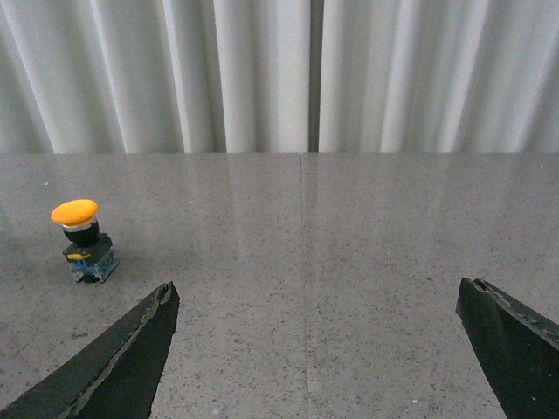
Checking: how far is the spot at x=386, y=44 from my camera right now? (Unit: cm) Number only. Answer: 59.5
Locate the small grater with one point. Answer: not in this picture
